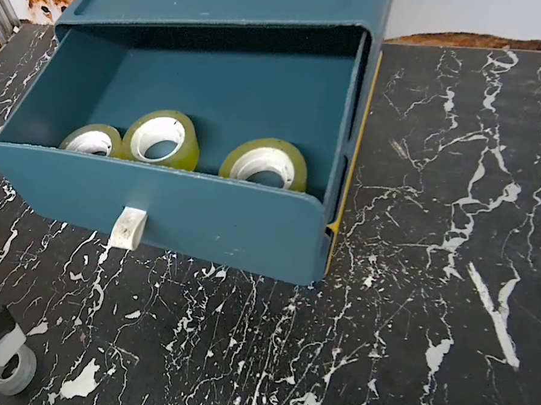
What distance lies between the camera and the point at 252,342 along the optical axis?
1.163ft

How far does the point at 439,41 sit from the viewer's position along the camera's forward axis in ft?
1.928

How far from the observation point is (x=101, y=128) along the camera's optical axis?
0.263 m

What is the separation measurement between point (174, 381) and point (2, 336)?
0.482ft

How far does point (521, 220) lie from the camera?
423 mm

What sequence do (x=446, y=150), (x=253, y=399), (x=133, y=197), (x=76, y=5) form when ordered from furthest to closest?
1. (x=446, y=150)
2. (x=253, y=399)
3. (x=76, y=5)
4. (x=133, y=197)

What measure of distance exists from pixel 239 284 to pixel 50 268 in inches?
8.14

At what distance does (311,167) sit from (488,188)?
0.247 m

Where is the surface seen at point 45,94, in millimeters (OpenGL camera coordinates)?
(-143, 67, -239)

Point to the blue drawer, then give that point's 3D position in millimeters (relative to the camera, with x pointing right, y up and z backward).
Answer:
(176, 221), at (-48, -9, -204)

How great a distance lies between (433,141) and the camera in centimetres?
47.8

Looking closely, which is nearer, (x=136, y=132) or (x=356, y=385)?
(x=136, y=132)

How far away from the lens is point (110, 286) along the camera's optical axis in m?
0.384

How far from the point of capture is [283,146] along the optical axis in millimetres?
242

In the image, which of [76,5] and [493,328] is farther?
[493,328]

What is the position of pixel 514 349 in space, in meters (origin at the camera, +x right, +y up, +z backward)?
(0.167, -0.102, -0.358)

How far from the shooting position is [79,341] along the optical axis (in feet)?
1.149

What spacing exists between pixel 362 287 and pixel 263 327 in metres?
0.090
